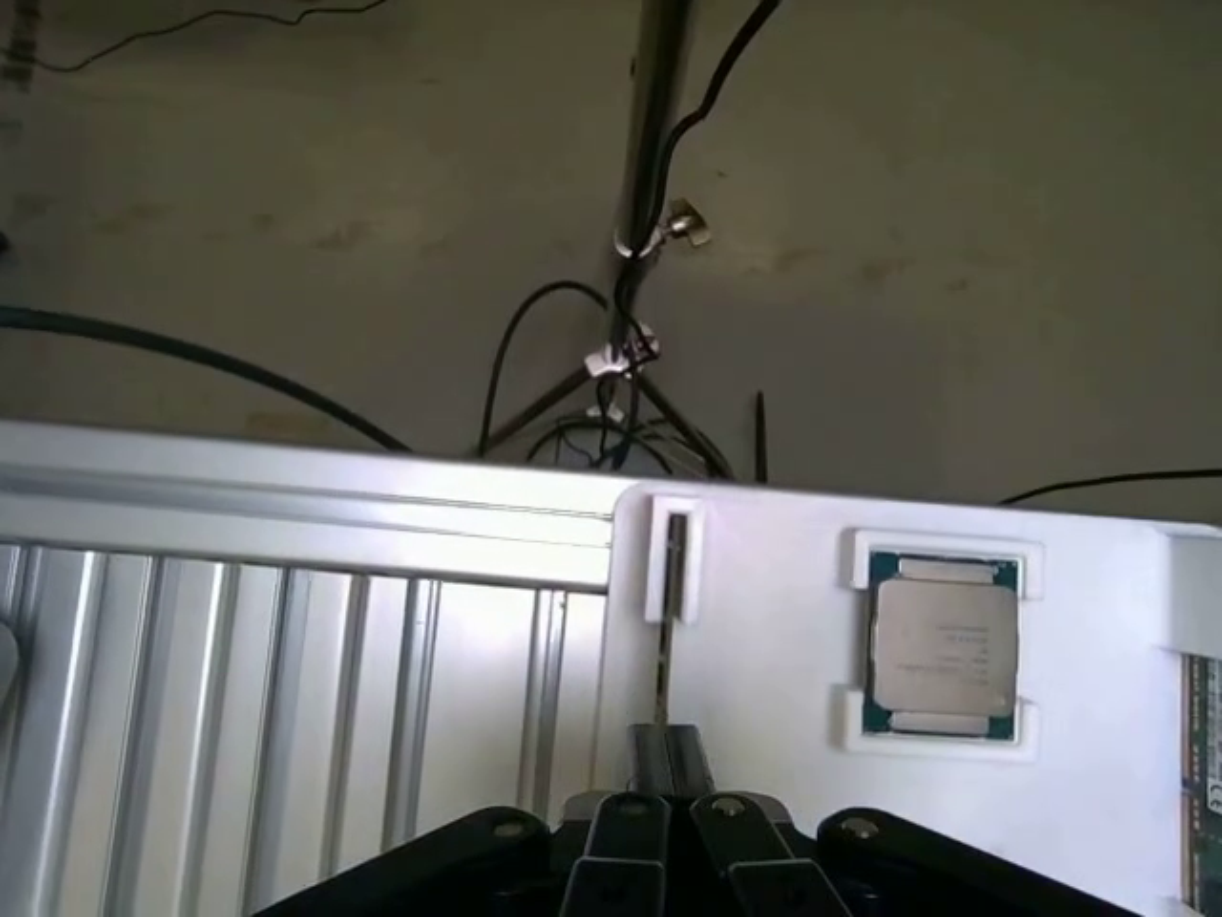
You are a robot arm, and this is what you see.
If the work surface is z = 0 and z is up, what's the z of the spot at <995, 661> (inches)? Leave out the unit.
0.9

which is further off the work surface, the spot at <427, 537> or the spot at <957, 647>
spot at <957, 647>

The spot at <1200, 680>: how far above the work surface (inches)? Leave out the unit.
0.6

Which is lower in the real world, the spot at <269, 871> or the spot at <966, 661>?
spot at <269, 871>

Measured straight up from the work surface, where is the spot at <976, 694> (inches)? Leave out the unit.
0.9

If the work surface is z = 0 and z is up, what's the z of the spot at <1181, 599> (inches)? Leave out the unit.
0.6

